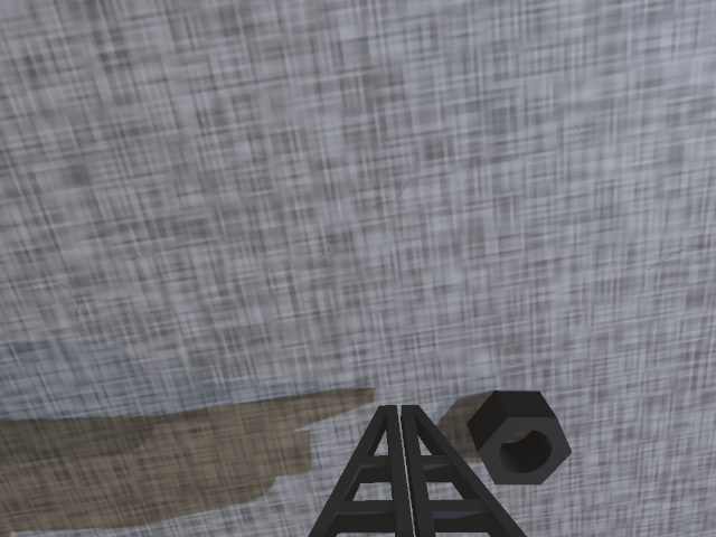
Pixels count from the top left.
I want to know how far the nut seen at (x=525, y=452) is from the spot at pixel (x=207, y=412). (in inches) Around 3.0 in.
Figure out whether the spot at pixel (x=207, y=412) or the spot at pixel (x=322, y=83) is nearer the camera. The spot at pixel (x=322, y=83).
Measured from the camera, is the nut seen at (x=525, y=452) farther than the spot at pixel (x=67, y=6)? Yes.
